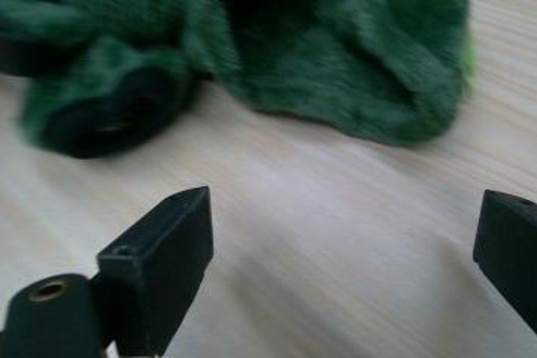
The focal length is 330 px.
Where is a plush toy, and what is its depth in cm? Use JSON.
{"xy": [349, 63], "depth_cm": 13.6}
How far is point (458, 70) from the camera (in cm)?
11.5
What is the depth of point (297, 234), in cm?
11.6
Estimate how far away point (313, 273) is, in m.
0.110
